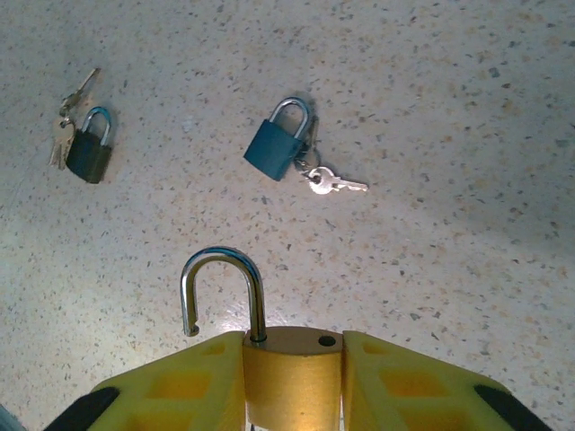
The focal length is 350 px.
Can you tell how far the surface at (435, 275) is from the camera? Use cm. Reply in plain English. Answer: Seen from the camera, the surface at (435, 275) lies at a depth of 16.1 cm.
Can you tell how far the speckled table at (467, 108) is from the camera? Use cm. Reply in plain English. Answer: Seen from the camera, the speckled table at (467, 108) lies at a depth of 15.4 cm.
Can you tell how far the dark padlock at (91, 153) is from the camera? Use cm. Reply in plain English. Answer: Seen from the camera, the dark padlock at (91, 153) lies at a depth of 24.0 cm.
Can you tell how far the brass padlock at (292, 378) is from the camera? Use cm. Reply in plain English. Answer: Seen from the camera, the brass padlock at (292, 378) lies at a depth of 8.0 cm.
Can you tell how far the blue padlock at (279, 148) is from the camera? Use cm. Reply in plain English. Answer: Seen from the camera, the blue padlock at (279, 148) lies at a depth of 18.1 cm.
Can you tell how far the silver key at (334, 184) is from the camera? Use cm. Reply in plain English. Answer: Seen from the camera, the silver key at (334, 184) lies at a depth of 18.0 cm.
